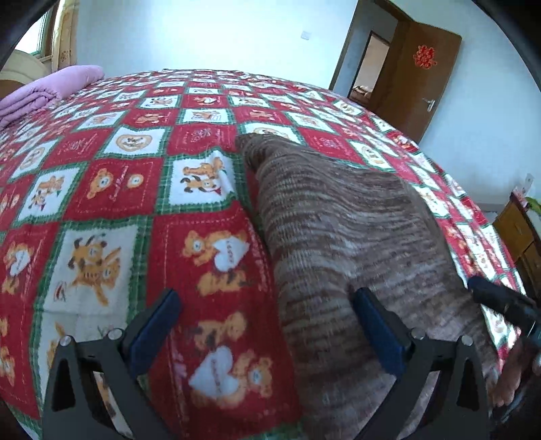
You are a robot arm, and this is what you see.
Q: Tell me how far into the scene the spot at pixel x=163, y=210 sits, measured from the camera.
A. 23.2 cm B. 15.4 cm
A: B.
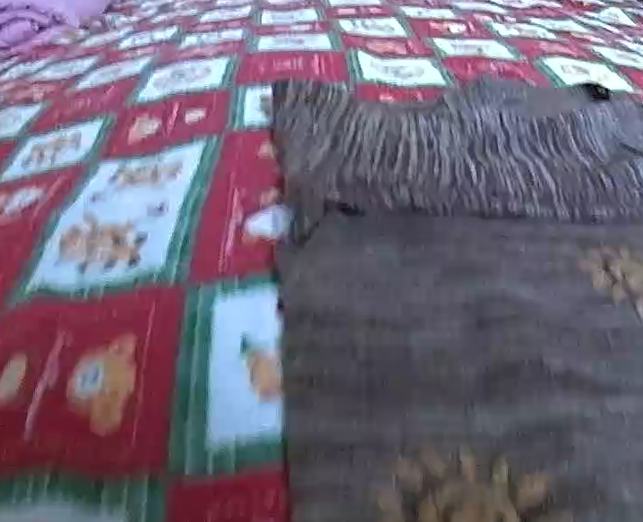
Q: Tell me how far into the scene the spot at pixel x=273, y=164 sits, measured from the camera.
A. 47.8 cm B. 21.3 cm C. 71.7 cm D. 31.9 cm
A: D.
